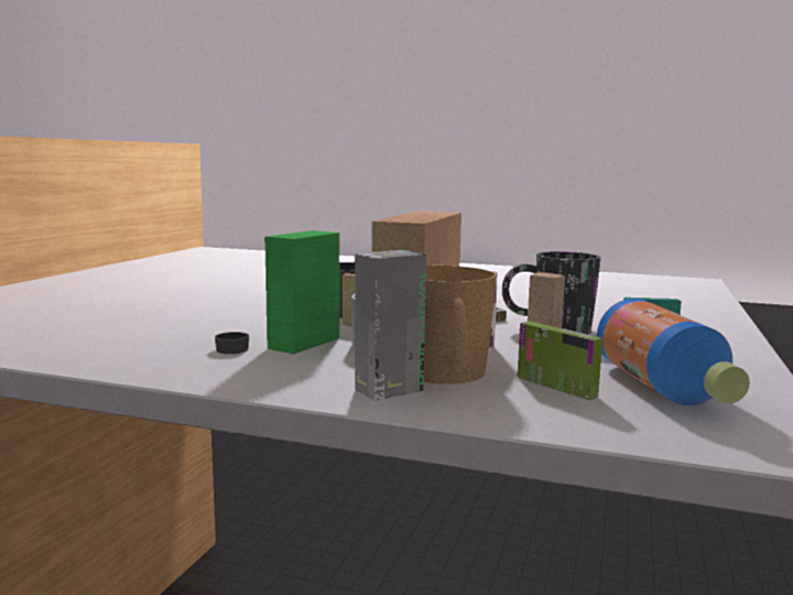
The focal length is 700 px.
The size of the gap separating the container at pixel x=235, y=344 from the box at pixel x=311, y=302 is 0.7 inches.
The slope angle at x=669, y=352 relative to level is 67 deg.
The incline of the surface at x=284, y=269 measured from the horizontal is 90 deg.
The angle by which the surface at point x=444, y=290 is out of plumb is 2 deg.
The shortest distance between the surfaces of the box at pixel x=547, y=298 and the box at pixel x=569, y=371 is 4.8 inches.
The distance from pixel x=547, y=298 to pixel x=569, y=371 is 6.8 inches.
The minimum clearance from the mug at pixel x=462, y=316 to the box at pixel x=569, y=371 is 1.0 inches.
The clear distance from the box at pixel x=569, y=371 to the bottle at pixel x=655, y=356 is 1.4 inches.
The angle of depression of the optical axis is 11 deg.
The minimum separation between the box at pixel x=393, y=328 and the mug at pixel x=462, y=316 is 0.2 inches.
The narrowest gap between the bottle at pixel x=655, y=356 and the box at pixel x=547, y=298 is 3.4 inches.
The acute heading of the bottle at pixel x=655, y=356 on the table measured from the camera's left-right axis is 81 deg.
